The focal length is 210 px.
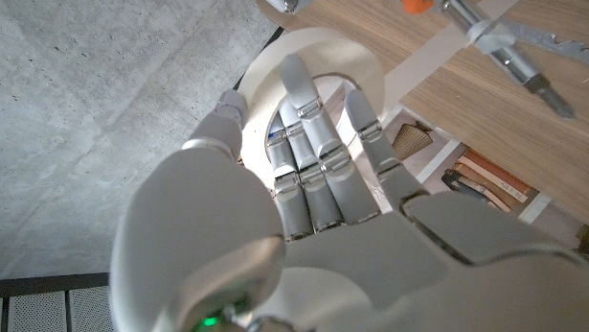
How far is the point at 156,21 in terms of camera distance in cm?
70.4

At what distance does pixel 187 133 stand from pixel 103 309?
0.979 meters

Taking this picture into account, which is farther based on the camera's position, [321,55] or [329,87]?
[329,87]

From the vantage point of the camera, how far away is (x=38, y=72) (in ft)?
1.956

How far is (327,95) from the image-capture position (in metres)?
0.678

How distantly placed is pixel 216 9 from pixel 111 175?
0.773 metres

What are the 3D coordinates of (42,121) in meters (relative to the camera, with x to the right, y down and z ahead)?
(-0.817, -0.132, 0.660)

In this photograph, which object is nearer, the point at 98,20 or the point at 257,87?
the point at 257,87

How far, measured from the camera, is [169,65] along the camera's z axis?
31.56 inches

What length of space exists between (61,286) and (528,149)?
5.810 ft

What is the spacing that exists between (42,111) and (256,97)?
3.095ft

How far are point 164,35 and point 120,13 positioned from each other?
0.409 feet

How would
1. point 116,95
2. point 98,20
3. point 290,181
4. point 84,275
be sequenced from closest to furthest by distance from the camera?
point 290,181 < point 98,20 < point 116,95 < point 84,275

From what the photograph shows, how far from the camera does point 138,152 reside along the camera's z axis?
0.914 m

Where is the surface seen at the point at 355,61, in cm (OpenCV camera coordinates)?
(3.9, -6.1, 13.9)

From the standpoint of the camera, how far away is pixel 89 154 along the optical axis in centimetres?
79.8

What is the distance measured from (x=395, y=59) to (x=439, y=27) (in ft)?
0.427

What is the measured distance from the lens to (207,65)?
891 millimetres

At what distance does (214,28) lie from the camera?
0.827 meters

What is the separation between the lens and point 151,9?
0.679 metres

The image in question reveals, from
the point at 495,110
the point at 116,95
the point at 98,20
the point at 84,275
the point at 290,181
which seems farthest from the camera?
the point at 84,275

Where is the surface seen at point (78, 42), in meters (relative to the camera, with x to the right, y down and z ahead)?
(-0.643, -0.335, 0.615)
